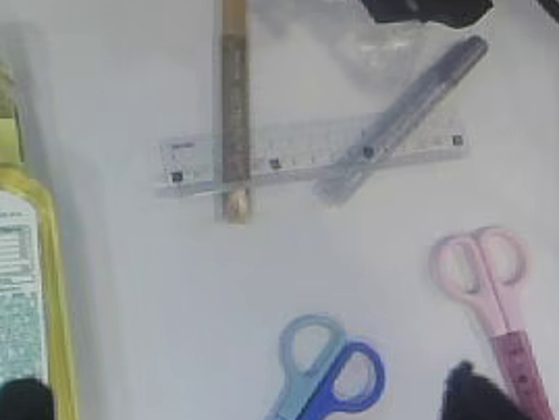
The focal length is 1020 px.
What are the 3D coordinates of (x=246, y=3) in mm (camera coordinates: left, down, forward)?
(17, -108, 528)

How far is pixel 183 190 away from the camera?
49.8 cm

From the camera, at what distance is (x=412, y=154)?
0.533 meters

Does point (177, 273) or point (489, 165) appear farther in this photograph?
point (489, 165)

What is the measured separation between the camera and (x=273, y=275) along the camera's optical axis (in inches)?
19.70

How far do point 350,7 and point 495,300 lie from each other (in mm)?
173

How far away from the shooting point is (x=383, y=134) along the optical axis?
52.8 centimetres

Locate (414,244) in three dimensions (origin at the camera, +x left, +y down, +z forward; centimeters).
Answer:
(-6.8, 1.7, 52.4)

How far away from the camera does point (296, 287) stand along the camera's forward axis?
1.646 feet

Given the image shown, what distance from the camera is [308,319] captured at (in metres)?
0.498

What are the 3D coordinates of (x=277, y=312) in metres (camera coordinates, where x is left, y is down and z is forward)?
(0.001, 0.050, 0.496)

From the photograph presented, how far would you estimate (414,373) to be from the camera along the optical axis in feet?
1.660

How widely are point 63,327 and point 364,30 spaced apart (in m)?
0.237

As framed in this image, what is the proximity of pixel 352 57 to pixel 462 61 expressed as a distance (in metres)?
0.059

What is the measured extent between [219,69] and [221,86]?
12mm

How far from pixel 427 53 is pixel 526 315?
0.486 feet

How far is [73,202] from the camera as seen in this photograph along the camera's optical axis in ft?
1.589

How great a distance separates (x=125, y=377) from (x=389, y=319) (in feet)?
0.438

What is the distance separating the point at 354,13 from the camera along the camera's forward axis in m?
0.552
